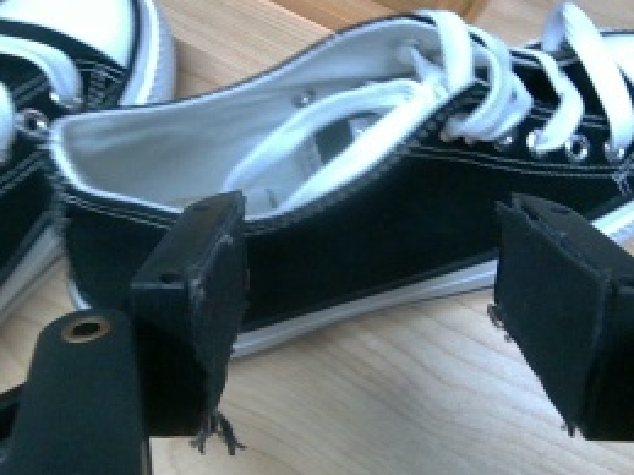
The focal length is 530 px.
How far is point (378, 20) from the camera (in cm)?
14.4
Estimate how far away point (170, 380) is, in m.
0.07
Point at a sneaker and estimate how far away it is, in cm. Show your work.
Pixel: (375, 143)
Endpoints: (350, 30), (422, 297)
Span in the image = √((422 - 350)² + (297 - 30)²) = 277 px
Real span ≈ 8.6 cm
Depth = focal length · real span / span in the image = 530 · 8.6 / 277 = 16.5 cm
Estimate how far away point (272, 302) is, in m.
0.15
